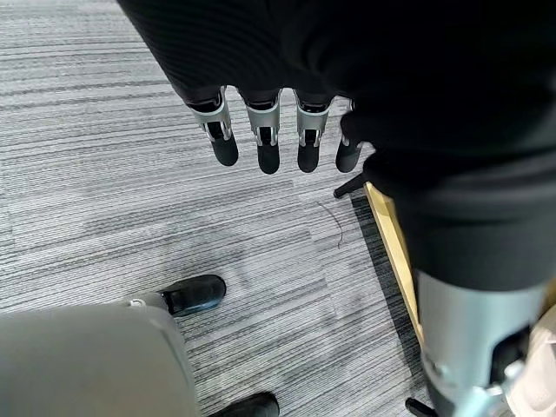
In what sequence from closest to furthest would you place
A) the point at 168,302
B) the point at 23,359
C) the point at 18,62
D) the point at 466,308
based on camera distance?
the point at 466,308 → the point at 23,359 → the point at 168,302 → the point at 18,62

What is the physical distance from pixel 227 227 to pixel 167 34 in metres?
0.52

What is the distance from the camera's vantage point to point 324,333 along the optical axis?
60.1 cm

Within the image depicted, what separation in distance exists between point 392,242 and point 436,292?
54.4 cm

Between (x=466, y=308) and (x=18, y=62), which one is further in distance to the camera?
(x=18, y=62)

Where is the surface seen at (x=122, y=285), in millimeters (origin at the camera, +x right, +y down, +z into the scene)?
(-299, 114, 506)

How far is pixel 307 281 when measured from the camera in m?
0.61

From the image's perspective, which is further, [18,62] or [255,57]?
[18,62]

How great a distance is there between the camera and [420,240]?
0.06 meters

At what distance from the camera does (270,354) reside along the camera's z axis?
56.0 cm

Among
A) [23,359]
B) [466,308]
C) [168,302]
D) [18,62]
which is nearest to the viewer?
[466,308]

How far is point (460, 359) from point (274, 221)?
55.0cm

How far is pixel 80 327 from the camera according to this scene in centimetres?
15.4

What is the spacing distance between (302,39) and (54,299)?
0.60 meters

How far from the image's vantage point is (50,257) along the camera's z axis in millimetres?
482

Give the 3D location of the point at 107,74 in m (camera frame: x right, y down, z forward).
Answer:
(-0.368, -0.312, 0.567)

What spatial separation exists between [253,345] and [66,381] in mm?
461

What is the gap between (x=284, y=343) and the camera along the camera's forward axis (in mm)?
572

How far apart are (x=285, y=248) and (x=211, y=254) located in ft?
0.53

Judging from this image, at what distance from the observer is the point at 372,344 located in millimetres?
631

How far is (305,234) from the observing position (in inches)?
24.81

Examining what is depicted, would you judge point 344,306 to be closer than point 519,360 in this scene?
No

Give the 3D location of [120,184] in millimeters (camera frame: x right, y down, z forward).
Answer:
(-321, -78, 535)
